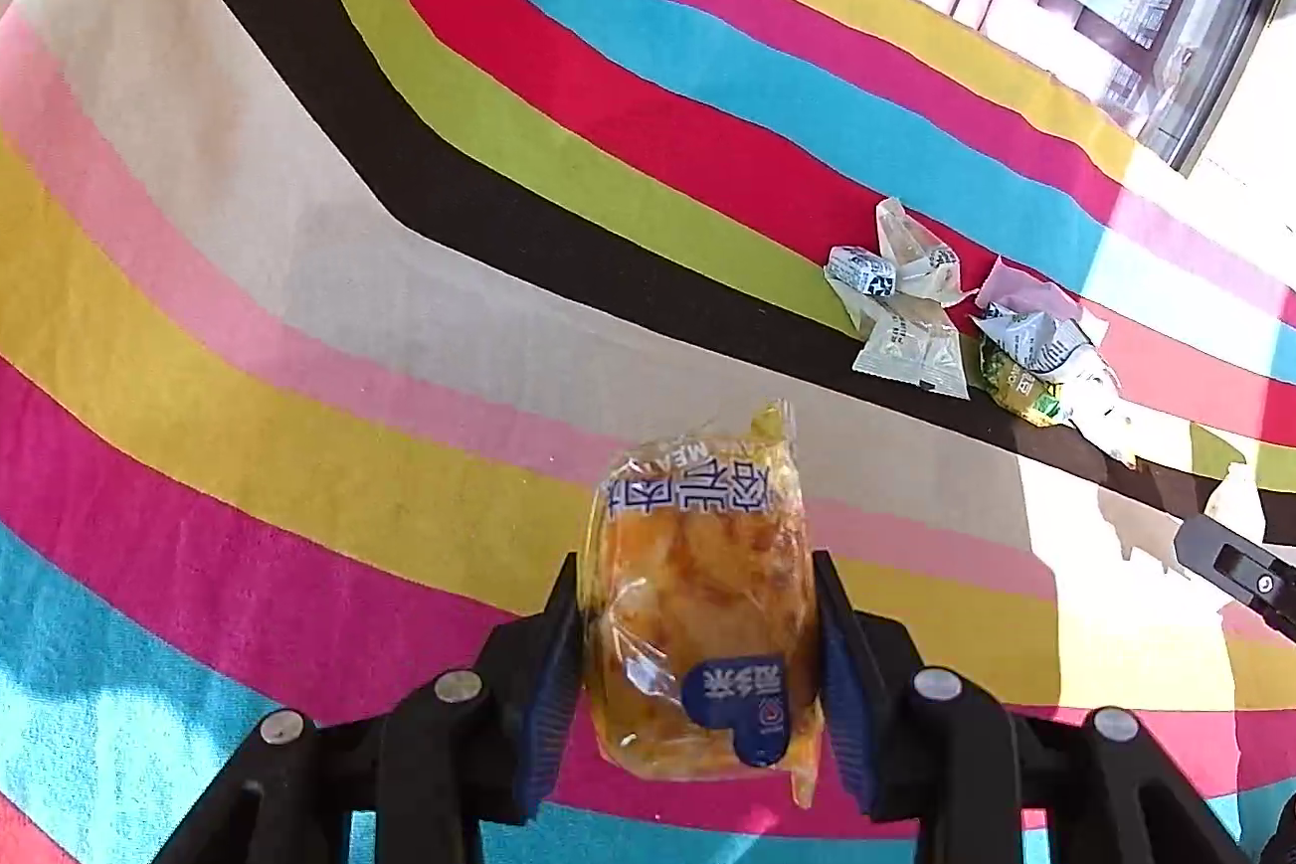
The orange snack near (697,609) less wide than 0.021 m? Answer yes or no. no
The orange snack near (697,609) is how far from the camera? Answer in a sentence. The estimated depth of the orange snack near (697,609) from the camera is 0.088 m.
